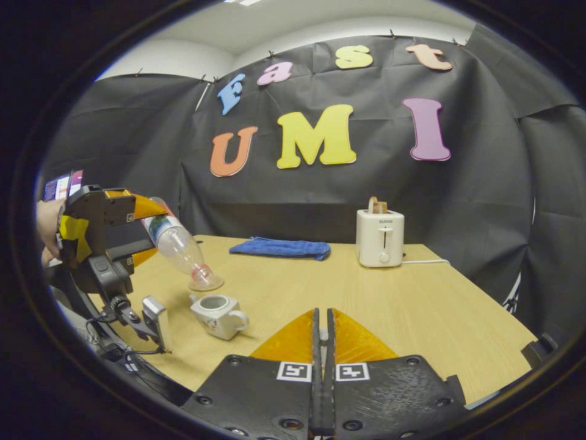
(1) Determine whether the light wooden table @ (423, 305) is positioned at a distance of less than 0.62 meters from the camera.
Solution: yes
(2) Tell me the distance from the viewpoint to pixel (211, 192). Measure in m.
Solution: approx. 1.009 meters
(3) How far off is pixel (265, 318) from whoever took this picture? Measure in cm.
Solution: approx. 28.6 centimeters
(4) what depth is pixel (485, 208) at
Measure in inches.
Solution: approx. 16.7 inches
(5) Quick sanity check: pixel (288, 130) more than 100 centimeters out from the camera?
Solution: no
